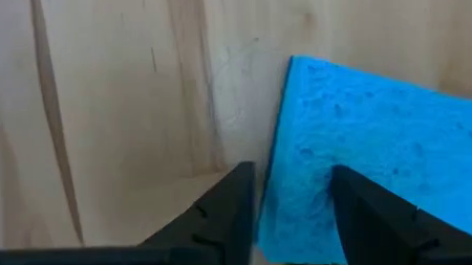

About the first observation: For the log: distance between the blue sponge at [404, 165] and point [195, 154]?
around 0.071 metres

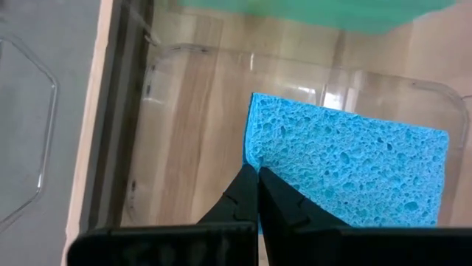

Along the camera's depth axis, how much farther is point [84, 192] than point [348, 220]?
around 0.067 metres

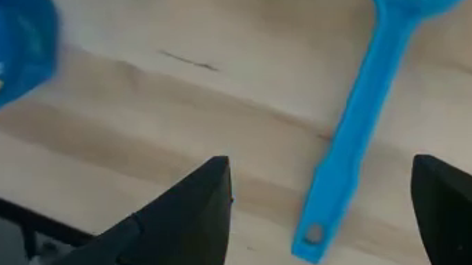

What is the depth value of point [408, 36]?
around 0.167 metres

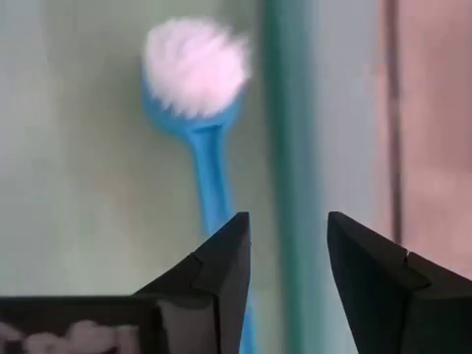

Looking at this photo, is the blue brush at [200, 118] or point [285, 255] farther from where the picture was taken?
point [285, 255]

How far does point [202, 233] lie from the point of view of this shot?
around 0.158 metres

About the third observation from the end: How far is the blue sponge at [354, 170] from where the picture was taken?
around 0.118 metres

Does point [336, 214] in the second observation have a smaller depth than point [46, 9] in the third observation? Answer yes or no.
yes

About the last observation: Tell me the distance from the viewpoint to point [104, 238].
around 0.142 metres

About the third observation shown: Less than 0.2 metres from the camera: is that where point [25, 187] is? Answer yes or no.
no

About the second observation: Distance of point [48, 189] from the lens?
around 0.200 metres

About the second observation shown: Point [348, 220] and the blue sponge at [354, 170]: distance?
around 0.024 metres

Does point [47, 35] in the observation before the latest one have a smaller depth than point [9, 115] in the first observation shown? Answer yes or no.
no

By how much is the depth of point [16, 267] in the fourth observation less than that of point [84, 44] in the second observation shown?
0.064 metres

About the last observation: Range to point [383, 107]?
around 0.203 metres

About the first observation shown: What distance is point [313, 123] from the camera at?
around 0.109 metres

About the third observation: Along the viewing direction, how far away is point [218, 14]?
around 0.198 metres

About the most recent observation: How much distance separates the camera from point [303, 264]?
around 0.185 metres

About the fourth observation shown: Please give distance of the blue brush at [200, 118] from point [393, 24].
around 0.160 metres

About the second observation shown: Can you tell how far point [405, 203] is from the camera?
around 0.119 metres

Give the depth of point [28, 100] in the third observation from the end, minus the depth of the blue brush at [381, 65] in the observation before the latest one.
0.027 metres

